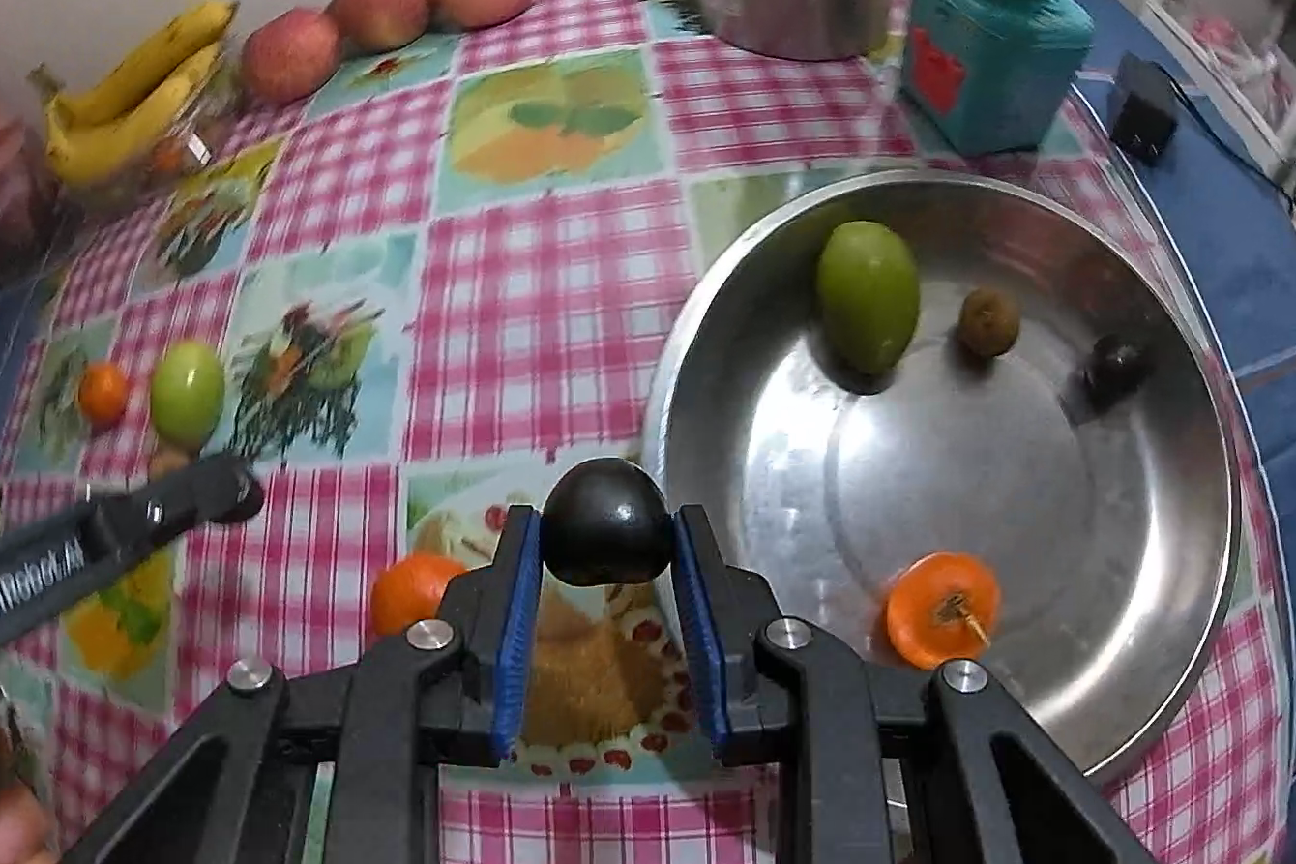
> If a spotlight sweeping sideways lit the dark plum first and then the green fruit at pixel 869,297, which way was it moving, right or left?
Right.
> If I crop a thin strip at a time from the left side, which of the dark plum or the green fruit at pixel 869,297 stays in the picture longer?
The green fruit.
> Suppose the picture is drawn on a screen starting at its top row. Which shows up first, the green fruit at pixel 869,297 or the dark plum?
The green fruit.
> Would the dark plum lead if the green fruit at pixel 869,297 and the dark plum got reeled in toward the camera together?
Yes.
